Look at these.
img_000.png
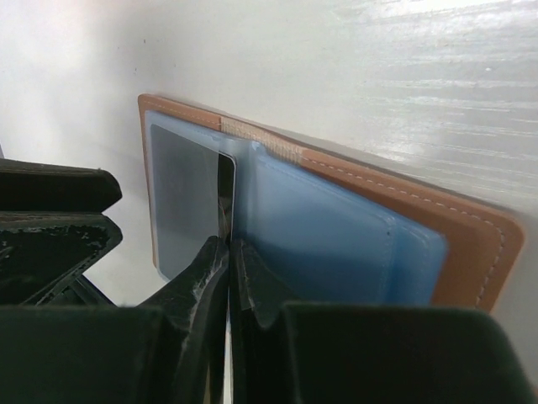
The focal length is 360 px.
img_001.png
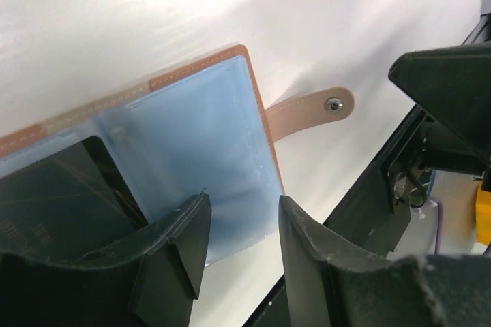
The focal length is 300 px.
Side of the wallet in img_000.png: right.
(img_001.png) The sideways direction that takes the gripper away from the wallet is right.
